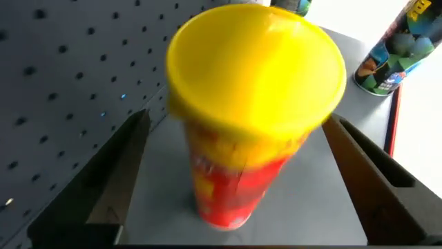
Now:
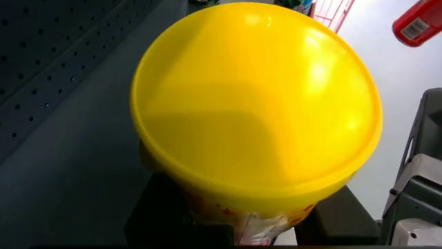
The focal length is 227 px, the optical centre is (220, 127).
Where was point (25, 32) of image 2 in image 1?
[104, 96]
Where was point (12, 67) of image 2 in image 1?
[85, 134]
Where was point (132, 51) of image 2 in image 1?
hidden
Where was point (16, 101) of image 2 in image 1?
[82, 166]
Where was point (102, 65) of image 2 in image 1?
[166, 113]
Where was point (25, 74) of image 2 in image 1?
[95, 137]
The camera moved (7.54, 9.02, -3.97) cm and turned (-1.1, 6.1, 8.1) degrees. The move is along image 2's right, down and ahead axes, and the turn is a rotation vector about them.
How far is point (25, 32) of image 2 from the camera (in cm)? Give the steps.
Match in image 1: (104, 96)
Lens distortion: small
With the camera's turn undone = (104, 96) rotated by (1.1, -6.1, -8.1) degrees = (68, 109)
Disparity in y = 109 − 32 = 77 px
Pixels from centre = 109 − 127 = -18 px
Depth = (focal length × move down − pixels from centre × move ahead) / disparity = (227 × 9.02 − (-18) × (-3.97)) / 77 = (2047.54 − 71.46) / 77 = 1976.08 / 77 = 25.7 cm
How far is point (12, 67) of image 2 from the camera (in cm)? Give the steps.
Match in image 1: (85, 134)
Lens distortion: small
With the camera's turn undone = (85, 134) rotated by (1.1, -6.1, -8.1) degrees = (52, 152)
Disparity in y = 152 − 67 = 85 px
Pixels from centre = 152 − 127 = 25 px
Depth = (focal length × move down − pixels from centre × move ahead) / disparity = (227 × 9.02 − 25 × (-3.97)) / 85 = (2047.54 − (-99.25)) / 85 = 2146.79 / 85 = 25.3 cm
